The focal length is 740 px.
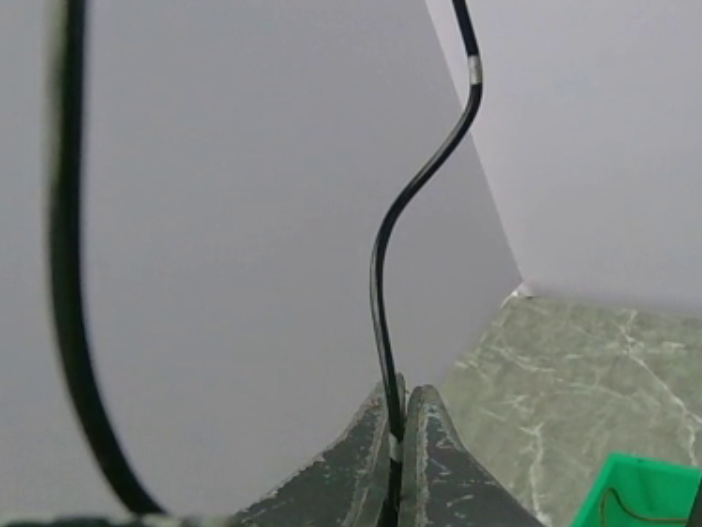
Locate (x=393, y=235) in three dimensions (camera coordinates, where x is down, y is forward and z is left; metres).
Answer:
(-0.037, 0.981, -0.058)

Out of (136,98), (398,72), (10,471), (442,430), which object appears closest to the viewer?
(442,430)

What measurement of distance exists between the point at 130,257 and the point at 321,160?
0.856ft

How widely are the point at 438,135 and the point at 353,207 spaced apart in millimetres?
184

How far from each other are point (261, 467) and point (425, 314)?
31.7 cm

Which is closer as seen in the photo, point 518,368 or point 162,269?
point 162,269

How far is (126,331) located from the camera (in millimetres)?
744

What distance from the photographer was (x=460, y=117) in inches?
38.43

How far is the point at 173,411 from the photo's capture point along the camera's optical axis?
0.783 metres

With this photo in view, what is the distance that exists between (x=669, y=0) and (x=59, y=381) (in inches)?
28.82

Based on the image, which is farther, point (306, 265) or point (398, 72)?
point (398, 72)

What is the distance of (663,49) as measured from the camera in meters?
0.813

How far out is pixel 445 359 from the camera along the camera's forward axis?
106.9 cm

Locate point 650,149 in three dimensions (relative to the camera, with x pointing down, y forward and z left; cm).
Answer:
(-14.4, 89.3, -37.5)

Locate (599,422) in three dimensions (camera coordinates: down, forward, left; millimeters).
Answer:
(194, 859, -303)

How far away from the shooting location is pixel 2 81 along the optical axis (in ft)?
2.158

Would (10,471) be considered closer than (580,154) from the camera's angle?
Yes

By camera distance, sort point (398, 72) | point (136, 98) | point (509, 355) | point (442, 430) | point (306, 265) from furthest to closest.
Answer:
1. point (509, 355)
2. point (398, 72)
3. point (306, 265)
4. point (136, 98)
5. point (442, 430)

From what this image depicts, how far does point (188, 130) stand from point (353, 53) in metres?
0.250

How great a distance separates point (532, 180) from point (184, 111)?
510mm

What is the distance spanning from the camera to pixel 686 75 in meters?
0.811

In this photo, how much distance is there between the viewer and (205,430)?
0.807 meters

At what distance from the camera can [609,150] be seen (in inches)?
36.82
